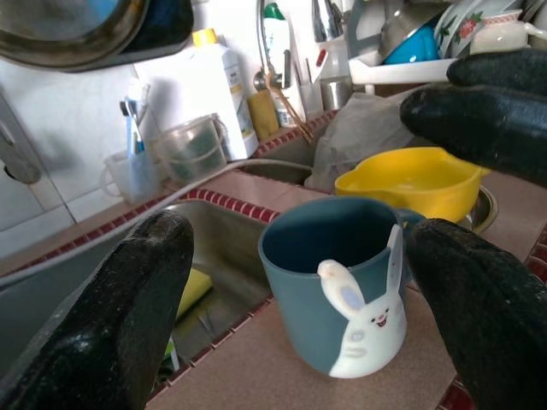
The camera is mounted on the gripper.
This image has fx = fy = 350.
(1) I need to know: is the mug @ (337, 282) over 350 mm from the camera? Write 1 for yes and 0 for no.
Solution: 0
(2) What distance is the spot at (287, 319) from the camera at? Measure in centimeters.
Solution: Roughly 20.5 cm.
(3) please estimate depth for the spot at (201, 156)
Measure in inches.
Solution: I'd estimate 21.5 in.
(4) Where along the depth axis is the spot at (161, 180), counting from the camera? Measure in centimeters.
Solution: Close to 57.8 cm.
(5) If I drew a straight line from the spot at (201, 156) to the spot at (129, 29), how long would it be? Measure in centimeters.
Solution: It's about 20.7 cm.
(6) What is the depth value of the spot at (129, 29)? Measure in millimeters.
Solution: It's 494 mm away.
